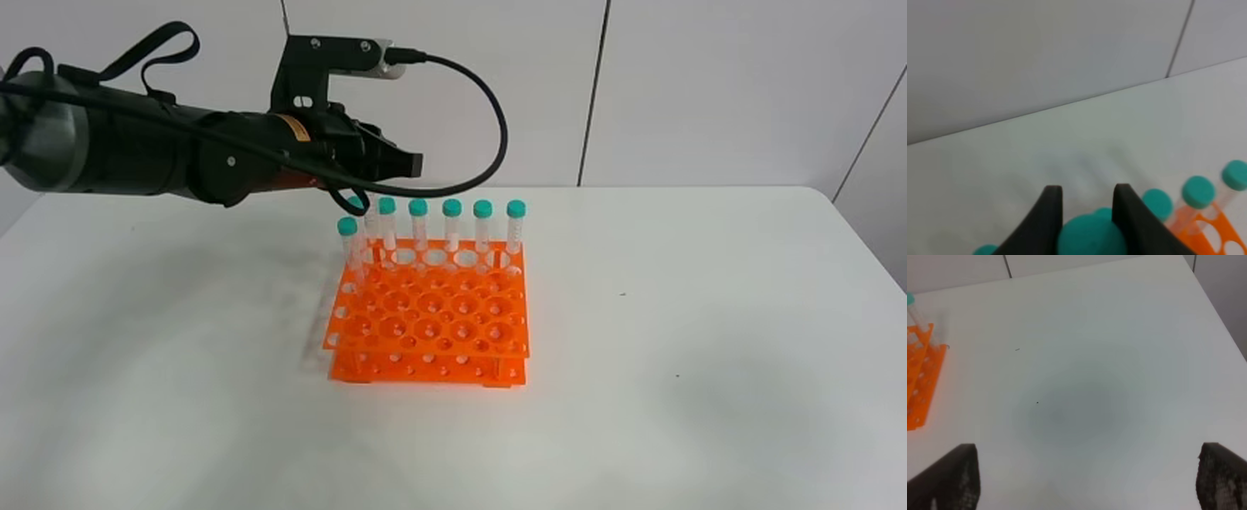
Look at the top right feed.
What distance is the teal-capped test tube at pixel x=1090, y=236 from the camera at? [cm]
Answer: About 10.1 cm.
I need to know which of the spot at x=1134, y=173 and the spot at x=1083, y=106 is farther from the camera.
Answer: The spot at x=1083, y=106.
How far is the spot at x=1084, y=86 from where the picture was taken? [cm]
Answer: About 41.5 cm.
The spot at x=1125, y=137 and the teal-capped test tube at pixel x=1090, y=236: distance? [cm]
Answer: About 30.3 cm.
How far back from the lens is the spot at x=934, y=30? [cm]
Answer: About 27.8 cm.
How far is the spot at x=982, y=23 from where the picture was taken? [cm]
Answer: About 29.1 cm.
Guess how far the spot at x=955, y=92 is from the lens. [cm]
Answer: About 34.0 cm.
